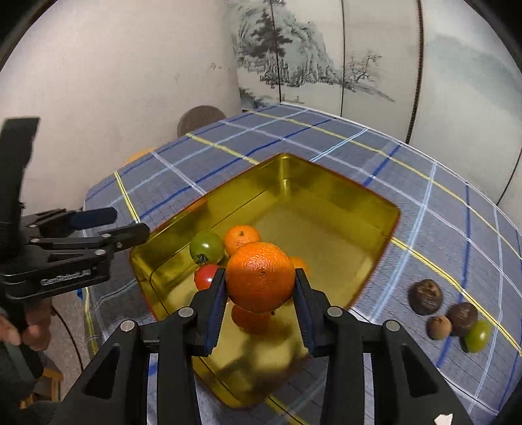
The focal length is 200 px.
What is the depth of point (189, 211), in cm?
20.4
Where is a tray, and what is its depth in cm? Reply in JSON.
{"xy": [319, 216], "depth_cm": 24.3}
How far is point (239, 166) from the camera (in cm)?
33.8
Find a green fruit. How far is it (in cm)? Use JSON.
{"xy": [207, 248], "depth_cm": 18.7}
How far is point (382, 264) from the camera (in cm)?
18.7
